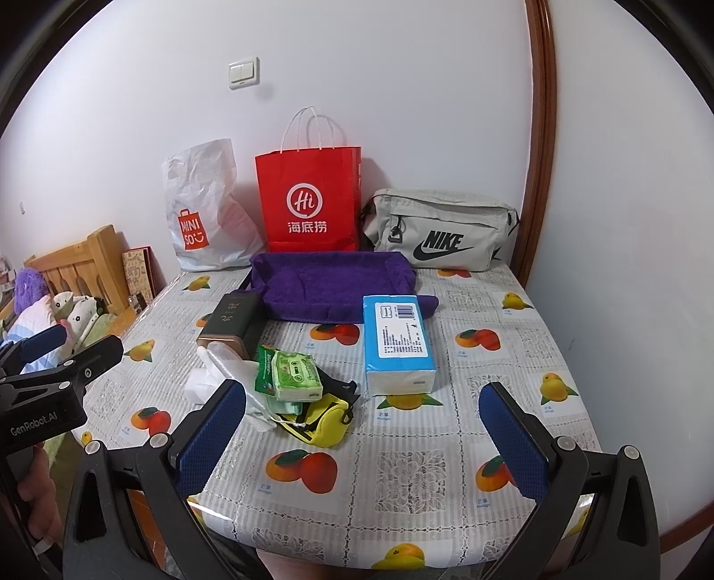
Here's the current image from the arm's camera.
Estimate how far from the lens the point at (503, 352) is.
about 16.4 in
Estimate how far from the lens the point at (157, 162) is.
about 24.1 in
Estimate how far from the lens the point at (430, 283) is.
about 23.4 in
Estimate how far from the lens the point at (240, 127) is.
about 22.9 in
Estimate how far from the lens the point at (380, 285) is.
about 22.7 in
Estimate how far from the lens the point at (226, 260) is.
about 24.2 in
